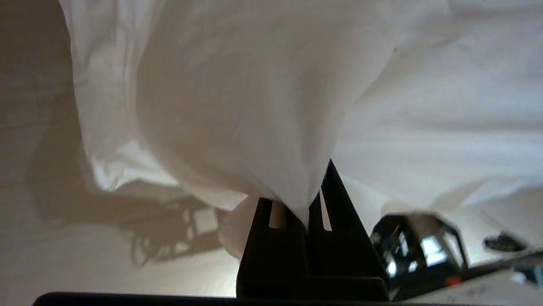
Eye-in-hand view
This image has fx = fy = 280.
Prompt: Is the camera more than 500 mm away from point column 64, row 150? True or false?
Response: true

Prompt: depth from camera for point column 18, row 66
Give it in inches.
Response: roughly 36.6 in

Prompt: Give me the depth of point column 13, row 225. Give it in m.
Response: roughly 0.921 m

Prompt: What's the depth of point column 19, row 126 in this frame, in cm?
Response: roughly 92.9 cm

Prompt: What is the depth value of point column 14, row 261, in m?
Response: roughly 0.918 m

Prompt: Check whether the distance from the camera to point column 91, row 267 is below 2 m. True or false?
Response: true

